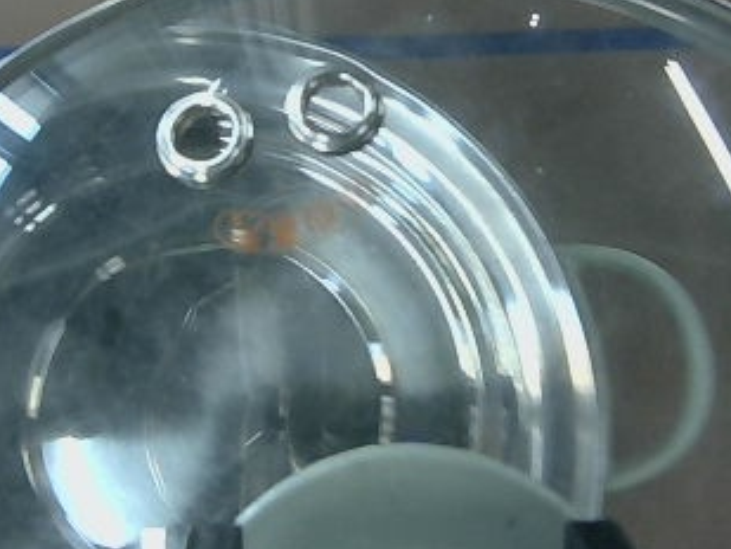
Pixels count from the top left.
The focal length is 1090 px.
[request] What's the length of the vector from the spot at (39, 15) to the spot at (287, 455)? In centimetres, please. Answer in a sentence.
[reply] The Euclidean distance from the spot at (39, 15) to the spot at (287, 455) measures 27.5 centimetres.
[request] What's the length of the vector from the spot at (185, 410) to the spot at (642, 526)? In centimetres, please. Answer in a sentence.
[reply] The Euclidean distance from the spot at (185, 410) to the spot at (642, 526) measures 26.7 centimetres.
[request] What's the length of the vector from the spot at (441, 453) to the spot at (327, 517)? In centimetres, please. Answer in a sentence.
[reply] The Euclidean distance from the spot at (441, 453) to the spot at (327, 517) measures 1.9 centimetres.
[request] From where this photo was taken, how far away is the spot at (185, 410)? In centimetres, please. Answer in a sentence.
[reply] In this image, the depth of the spot at (185, 410) is roughly 23.3 centimetres.
